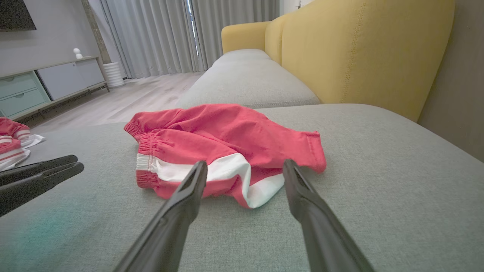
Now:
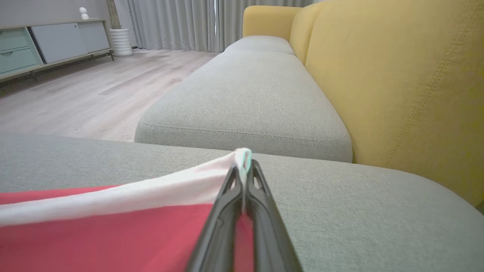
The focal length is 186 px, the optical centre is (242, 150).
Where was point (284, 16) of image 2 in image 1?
[257, 30]
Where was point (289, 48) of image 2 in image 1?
[266, 55]
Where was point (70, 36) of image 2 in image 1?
[71, 74]
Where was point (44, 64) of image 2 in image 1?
[51, 101]
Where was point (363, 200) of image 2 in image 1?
[319, 109]
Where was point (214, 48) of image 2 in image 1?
[198, 68]
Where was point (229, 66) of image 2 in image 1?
[224, 72]
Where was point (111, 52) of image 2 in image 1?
[105, 84]
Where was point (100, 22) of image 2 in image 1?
[94, 59]
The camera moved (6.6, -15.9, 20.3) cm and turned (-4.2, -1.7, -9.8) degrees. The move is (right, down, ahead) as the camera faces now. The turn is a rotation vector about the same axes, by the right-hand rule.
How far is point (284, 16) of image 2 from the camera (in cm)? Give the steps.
Same point in image 1: (257, 30)
Lens distortion: small
Without the rotation = (257, 30) rotated by (4.2, 1.7, 9.8) degrees = (286, 14)
Disparity in x = 286 − 284 = 2 px, too small to triangulate
Estimated depth ≈ 215.2 cm
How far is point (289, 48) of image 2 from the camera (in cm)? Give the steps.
Same point in image 1: (266, 55)
Lens distortion: small
Without the rotation = (266, 55) rotated by (4.2, 1.7, 9.8) degrees = (291, 43)
Disparity in y = 43 − 48 = -5 px, too small to triangulate
Estimated depth ≈ 153.3 cm
